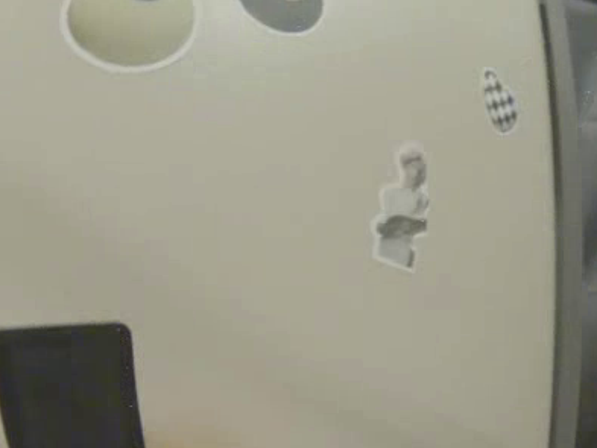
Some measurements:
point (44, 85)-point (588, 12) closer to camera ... point (44, 85)
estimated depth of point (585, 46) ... 84.0 cm
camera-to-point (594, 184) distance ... 78.5 cm
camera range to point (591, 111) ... 81.3 cm
